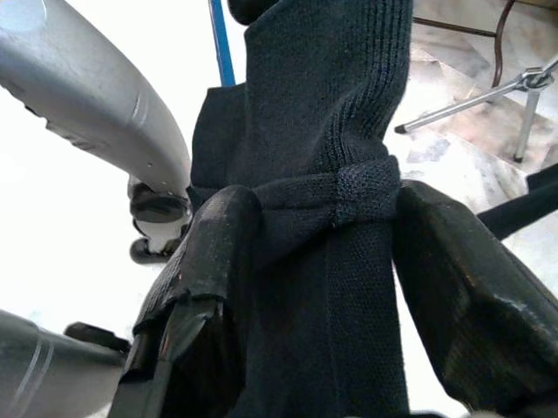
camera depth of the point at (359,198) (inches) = 3.1
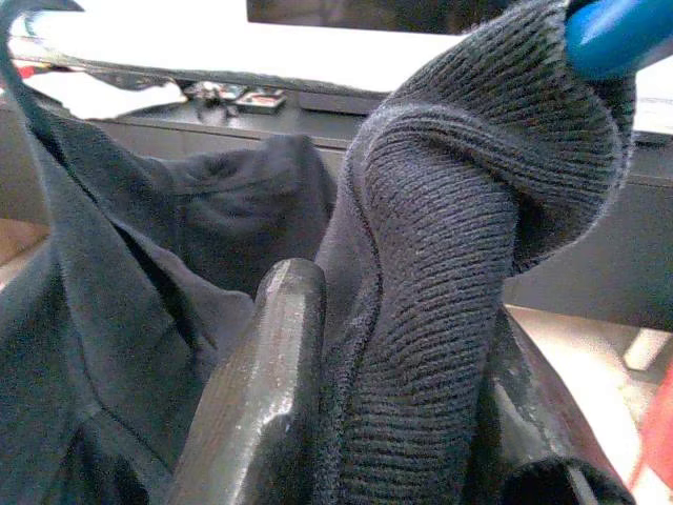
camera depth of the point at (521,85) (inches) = 2.5
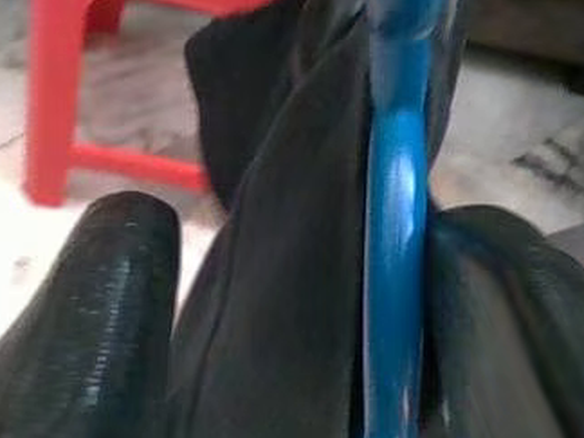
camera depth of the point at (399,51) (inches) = 3.6
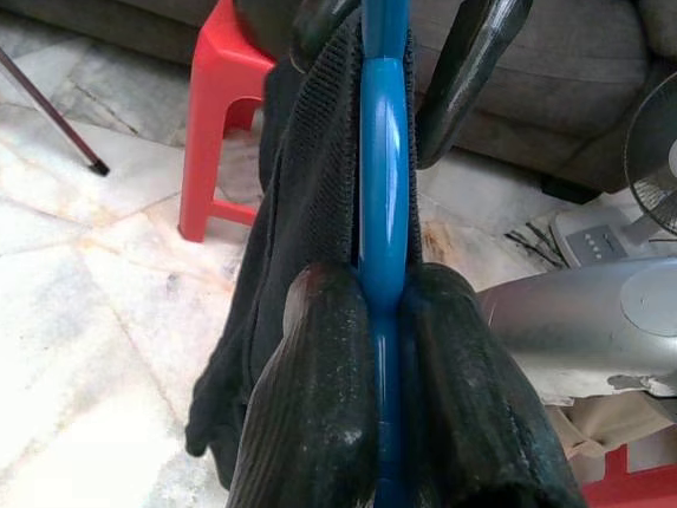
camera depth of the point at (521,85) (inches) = 36.5
